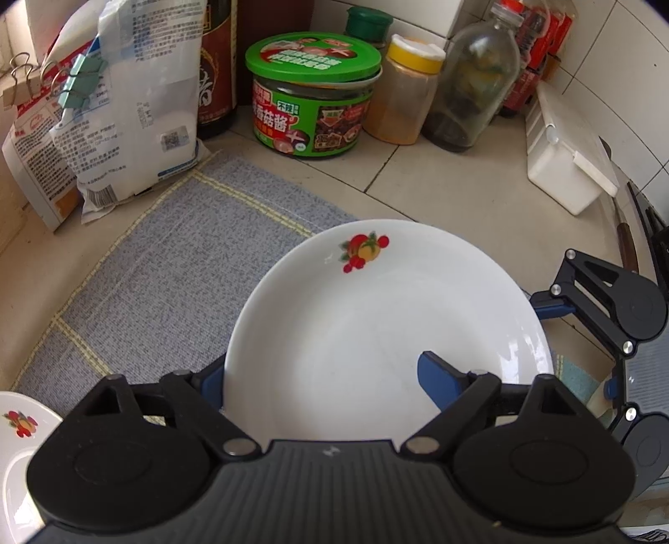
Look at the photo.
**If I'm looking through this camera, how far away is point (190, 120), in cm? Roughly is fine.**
18 cm.

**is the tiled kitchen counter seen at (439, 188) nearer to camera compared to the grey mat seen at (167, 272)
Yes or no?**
No.

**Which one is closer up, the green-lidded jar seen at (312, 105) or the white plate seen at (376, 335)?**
The white plate.

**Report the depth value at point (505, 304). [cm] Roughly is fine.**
16 cm.

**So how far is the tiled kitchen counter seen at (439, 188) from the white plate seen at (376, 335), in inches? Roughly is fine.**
6 in.

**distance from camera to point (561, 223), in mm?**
278 mm.

